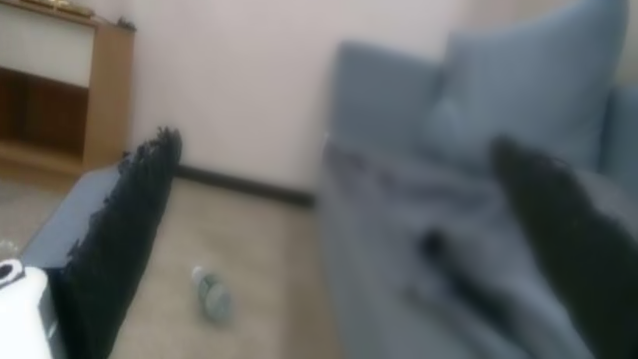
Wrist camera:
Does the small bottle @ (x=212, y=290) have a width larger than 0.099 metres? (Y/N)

N

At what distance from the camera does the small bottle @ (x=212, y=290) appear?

0.839 metres

